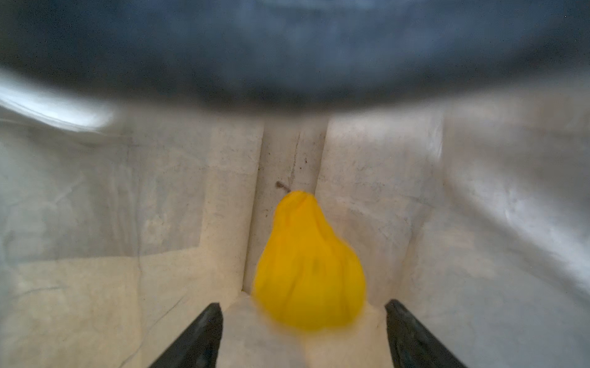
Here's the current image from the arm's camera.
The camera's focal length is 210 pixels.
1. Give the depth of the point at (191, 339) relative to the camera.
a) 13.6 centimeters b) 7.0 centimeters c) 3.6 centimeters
b
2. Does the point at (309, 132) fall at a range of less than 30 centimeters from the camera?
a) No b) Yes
b
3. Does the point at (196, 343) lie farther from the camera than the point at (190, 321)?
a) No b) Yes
a
